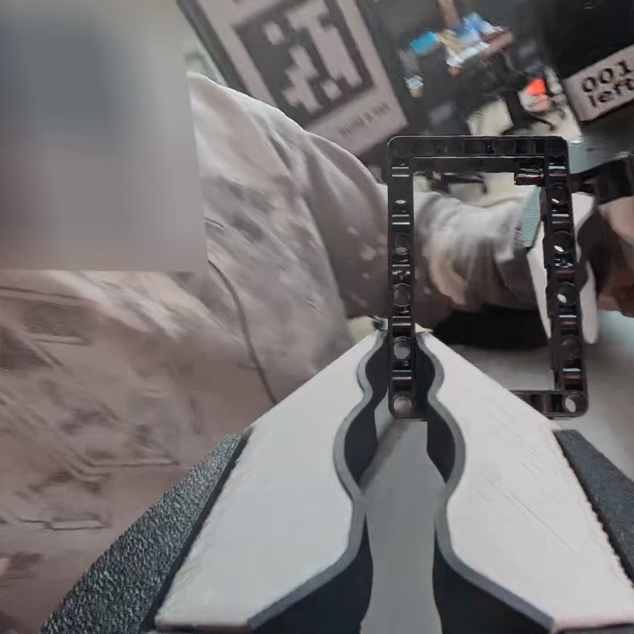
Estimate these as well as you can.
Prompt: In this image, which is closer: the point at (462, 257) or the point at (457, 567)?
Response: Looking at the point at (462, 257) and the point at (457, 567), what sits nearer the lens is the point at (457, 567).

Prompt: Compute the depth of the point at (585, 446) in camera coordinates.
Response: Seen from the camera, the point at (585, 446) lies at a depth of 82 millimeters.

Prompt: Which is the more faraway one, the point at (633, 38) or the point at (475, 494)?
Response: Of the point at (633, 38) and the point at (475, 494), the one sitting further away is the point at (633, 38).

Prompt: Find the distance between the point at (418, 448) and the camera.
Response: The scene depth at the point at (418, 448) is 357 millimeters.

